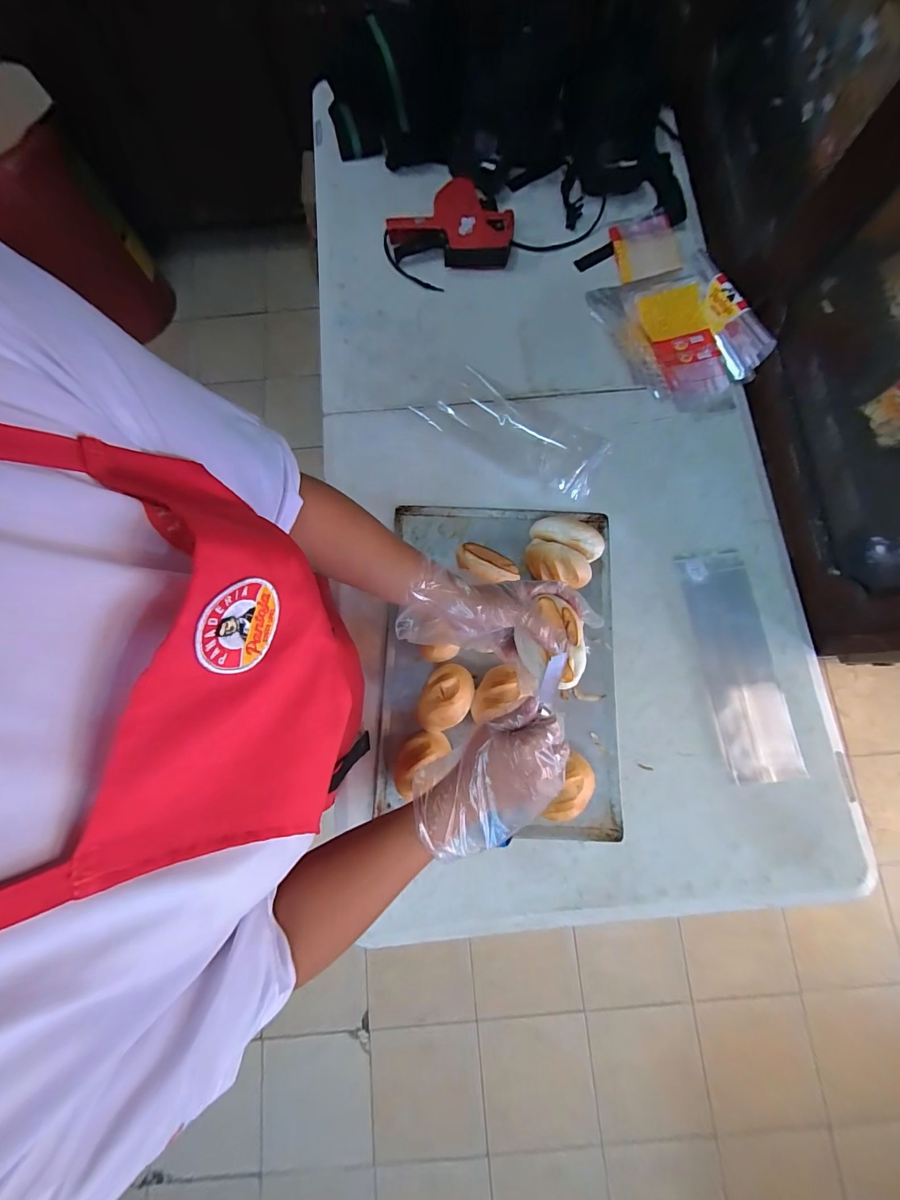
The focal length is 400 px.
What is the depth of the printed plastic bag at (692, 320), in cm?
64.2
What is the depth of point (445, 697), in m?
0.51
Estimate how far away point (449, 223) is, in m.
0.68
